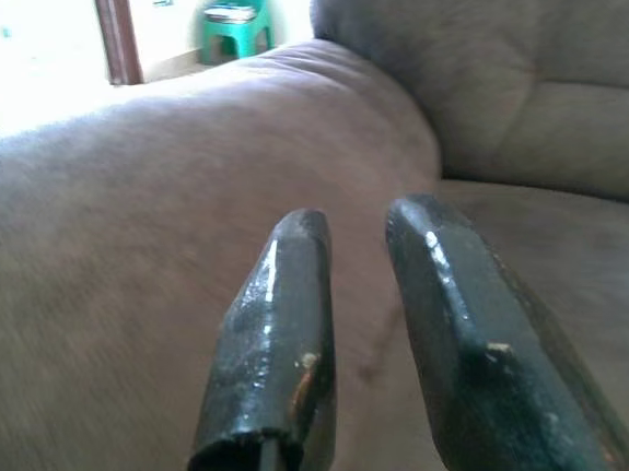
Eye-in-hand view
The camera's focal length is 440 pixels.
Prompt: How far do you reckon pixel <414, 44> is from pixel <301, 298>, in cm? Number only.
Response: 53

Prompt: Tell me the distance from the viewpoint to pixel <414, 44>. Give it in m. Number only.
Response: 0.52

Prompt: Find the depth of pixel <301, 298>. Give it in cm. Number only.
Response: 6

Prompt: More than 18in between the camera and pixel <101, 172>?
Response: No

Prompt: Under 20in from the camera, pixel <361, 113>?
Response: Yes

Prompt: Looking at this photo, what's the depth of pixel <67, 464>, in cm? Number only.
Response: 14

